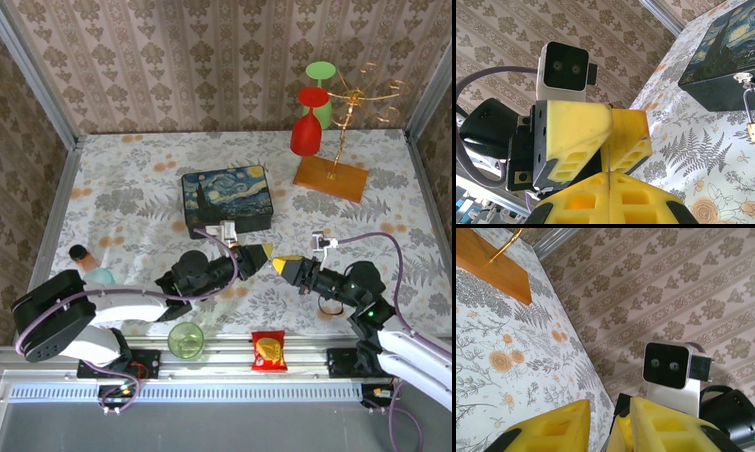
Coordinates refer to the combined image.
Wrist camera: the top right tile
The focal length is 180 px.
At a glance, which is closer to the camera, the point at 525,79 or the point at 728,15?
the point at 728,15

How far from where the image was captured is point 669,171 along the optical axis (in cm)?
34.6

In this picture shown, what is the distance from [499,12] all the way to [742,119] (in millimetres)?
824

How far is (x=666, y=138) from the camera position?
1.369 feet

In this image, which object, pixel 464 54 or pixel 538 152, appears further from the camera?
pixel 464 54

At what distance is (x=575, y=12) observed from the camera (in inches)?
29.18

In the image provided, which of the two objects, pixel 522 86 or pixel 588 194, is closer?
pixel 588 194

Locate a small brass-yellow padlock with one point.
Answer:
[751, 132]

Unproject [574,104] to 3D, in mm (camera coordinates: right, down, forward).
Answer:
(-17, -4, 95)

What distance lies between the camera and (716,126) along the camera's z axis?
317 mm

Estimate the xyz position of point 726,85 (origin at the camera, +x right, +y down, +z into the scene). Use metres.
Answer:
(0.174, -0.037, 0.262)

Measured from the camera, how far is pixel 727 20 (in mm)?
331

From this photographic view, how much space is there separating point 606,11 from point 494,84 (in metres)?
0.542

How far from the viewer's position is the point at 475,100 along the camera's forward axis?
2.234ft

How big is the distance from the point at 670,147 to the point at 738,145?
138 mm

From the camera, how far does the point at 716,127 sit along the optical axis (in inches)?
12.47

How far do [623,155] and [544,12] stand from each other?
2.538 feet

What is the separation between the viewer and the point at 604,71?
788mm

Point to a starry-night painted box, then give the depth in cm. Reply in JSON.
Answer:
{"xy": [717, 56], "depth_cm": 28.8}

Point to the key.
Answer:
(608, 158)
